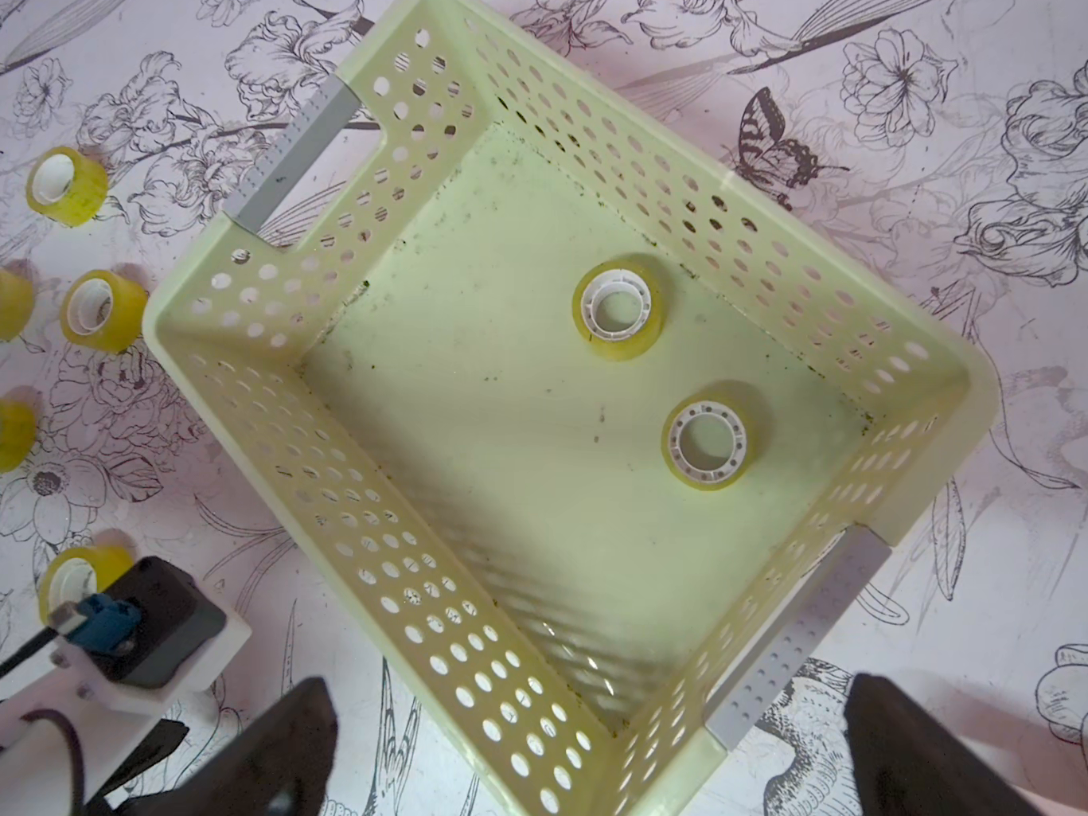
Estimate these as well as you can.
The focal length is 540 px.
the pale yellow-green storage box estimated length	12 inches.
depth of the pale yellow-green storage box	10 inches.
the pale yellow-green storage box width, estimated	8 inches.
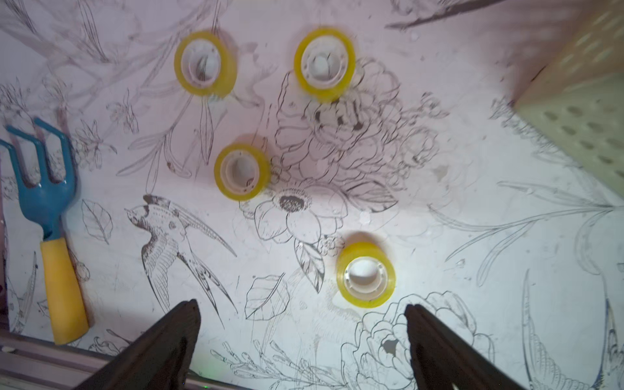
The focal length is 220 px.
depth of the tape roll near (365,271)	8 inches.
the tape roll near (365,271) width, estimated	2 inches.
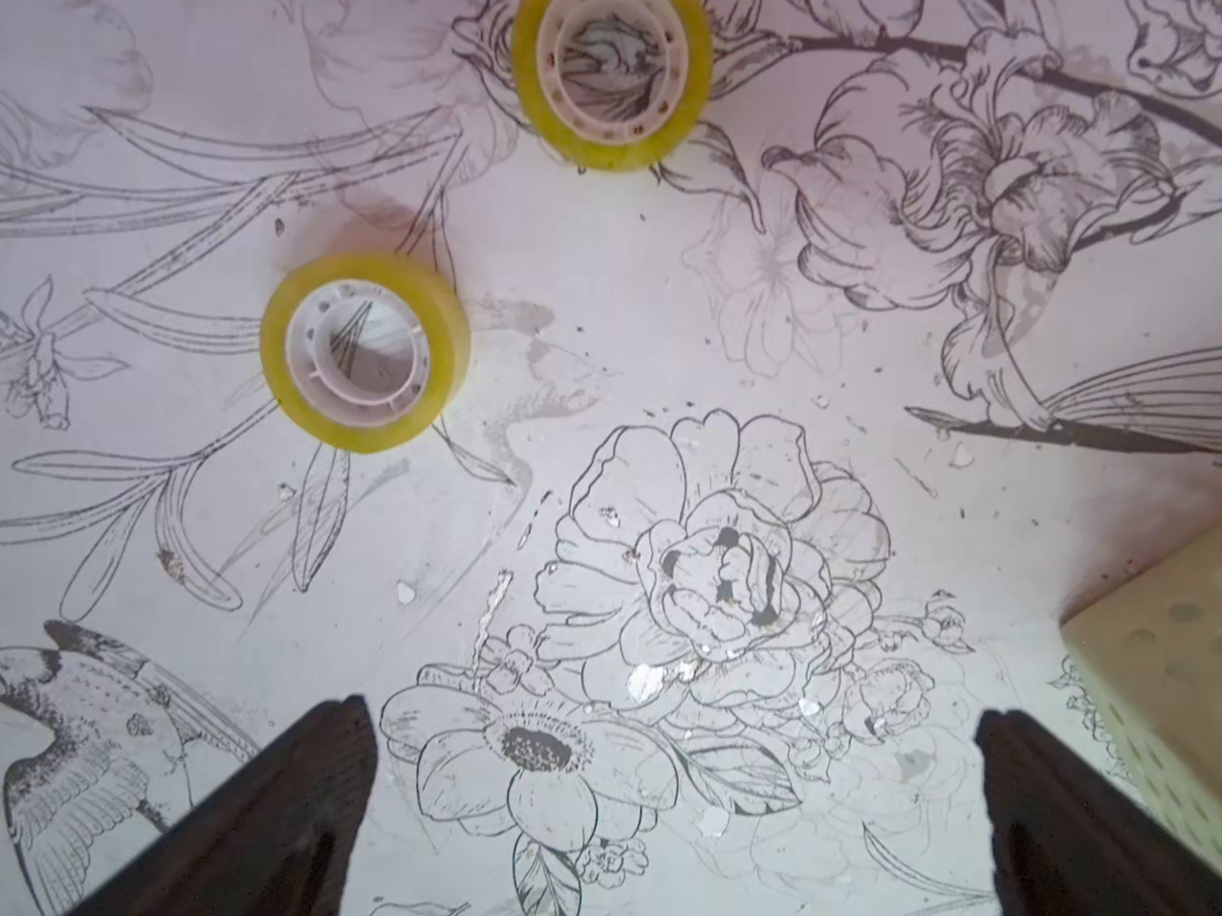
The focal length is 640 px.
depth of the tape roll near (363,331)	7 inches.
